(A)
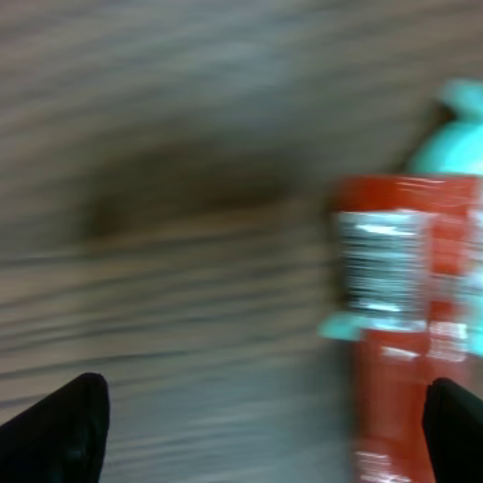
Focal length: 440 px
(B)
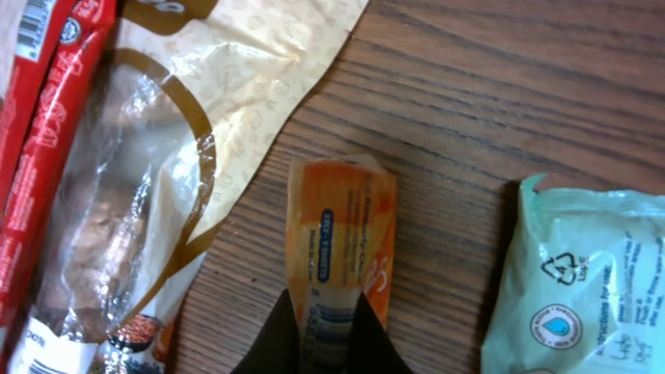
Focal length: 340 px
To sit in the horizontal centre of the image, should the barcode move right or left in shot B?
right
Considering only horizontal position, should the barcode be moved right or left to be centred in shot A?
left
